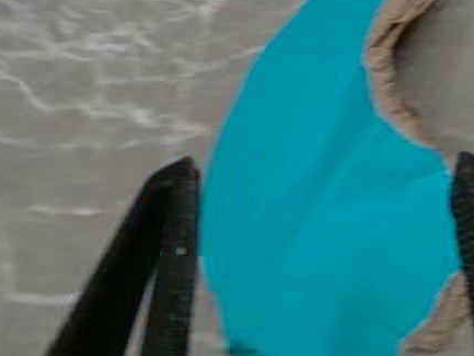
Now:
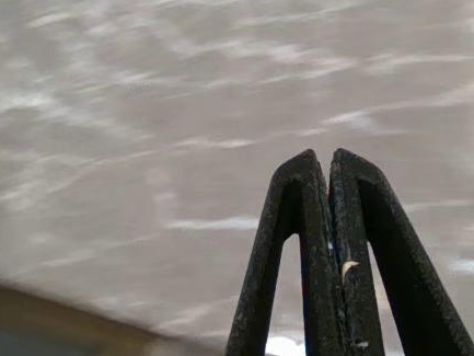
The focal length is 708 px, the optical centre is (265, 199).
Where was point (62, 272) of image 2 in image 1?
out of view
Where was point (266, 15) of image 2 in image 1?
[125, 76]
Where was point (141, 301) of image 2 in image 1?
out of view
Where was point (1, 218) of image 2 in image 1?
out of view
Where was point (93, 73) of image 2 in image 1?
out of view
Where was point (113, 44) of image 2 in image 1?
out of view
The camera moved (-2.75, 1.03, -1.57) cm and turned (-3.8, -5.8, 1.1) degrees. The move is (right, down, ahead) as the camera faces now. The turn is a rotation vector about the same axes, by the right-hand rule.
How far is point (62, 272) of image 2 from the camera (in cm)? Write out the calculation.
Match in image 1: out of view, so can't triangulate
Depth by eye ≈ 29.7 cm
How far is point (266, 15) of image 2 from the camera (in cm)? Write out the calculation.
Match in image 1: (125, 76)
Lens distortion: small
Without the rotation = (125, 76) rotated by (3.8, 5.8, -1.1) degrees = (194, 31)
Parallax in x = 194 − 266 = -72 px
Pixels from centre = 194 − 265 = -71 px
Depth = (focal length × move right − pixels from centre × move ahead) ÷ parallax = (708 × (-2.75) − (-71) × (-1.57)) ÷ (-72) = (-1947 − 111.47) ÷ (-72) = -2058.47 ÷ (-72) = 28.6 cm
